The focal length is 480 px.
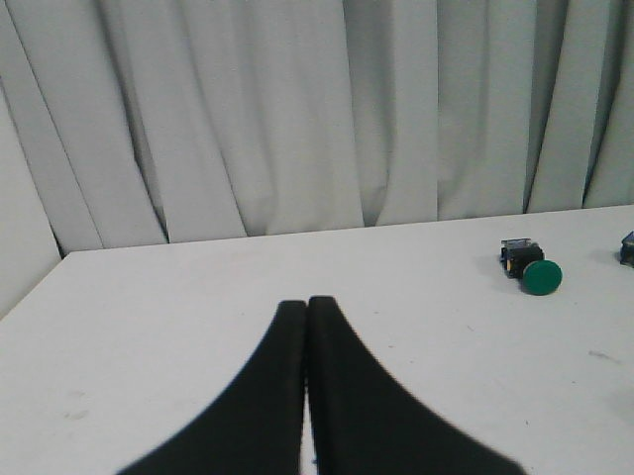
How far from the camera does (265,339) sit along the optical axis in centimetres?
9.8

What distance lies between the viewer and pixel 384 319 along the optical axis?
48.8 centimetres

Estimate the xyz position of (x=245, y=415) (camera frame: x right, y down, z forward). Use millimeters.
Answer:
(-10, 28, 70)

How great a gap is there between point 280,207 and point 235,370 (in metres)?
0.29

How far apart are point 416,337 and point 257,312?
0.17 metres

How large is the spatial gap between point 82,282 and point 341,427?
63.6 centimetres

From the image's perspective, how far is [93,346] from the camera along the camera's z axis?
1.626ft

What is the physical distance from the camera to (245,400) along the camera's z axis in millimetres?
74

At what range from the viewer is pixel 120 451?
0.37 meters

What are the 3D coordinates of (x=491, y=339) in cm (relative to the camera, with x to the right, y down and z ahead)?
(15.9, 11.4, 44.6)

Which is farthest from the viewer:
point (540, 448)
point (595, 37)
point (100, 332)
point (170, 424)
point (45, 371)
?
point (595, 37)

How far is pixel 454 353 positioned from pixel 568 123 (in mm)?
360

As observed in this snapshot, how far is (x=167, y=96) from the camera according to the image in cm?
60.9

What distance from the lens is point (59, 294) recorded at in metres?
0.60

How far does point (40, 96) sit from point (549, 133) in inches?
25.30

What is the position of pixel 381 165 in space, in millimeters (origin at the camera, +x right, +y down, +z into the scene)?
(87, -68, 660)

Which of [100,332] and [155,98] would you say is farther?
[155,98]

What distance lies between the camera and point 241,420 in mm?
68

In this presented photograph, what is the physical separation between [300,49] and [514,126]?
0.29m

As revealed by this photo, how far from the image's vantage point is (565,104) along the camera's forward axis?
60.5 cm

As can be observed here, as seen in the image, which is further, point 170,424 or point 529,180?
point 529,180

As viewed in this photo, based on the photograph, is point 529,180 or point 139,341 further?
point 529,180

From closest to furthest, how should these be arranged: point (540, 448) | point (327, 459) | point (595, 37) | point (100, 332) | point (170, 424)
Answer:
point (327, 459) → point (540, 448) → point (170, 424) → point (100, 332) → point (595, 37)
